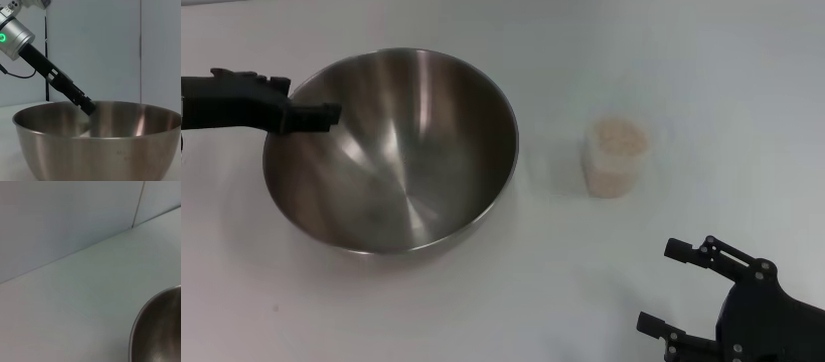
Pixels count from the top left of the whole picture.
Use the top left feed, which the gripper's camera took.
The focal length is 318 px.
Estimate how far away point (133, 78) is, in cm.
75.5
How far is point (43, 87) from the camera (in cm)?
104.8
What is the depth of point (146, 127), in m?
0.466
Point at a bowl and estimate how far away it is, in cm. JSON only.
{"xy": [103, 153], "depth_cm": 32.6}
